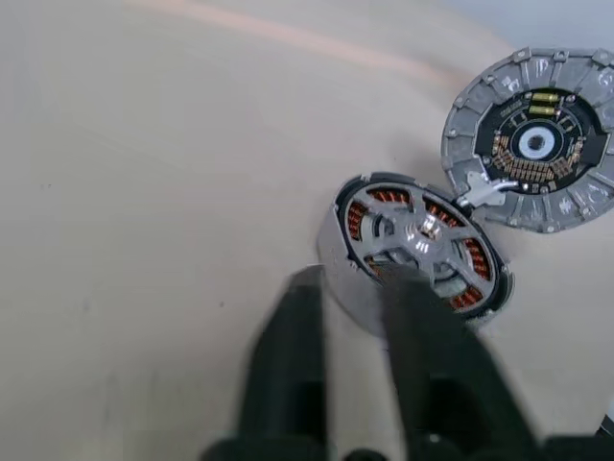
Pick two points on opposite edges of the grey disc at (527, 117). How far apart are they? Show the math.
Physical size ≈ 7.4 cm
Edge pixels: (527, 48), (527, 229)
Apparent size = 229 - 48 = 181 px
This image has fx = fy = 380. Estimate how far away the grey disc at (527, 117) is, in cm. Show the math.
Distance = focal length * physical size / apparent size = 380 * 7.4 / 181 = 15.5 cm
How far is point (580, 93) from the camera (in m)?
0.147
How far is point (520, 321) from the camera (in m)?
0.171
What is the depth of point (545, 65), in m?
0.152
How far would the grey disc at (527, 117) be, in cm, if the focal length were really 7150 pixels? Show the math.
Distance = focal length * physical size / apparent size = 7150 * 7.4 / 181 = 292.3 cm
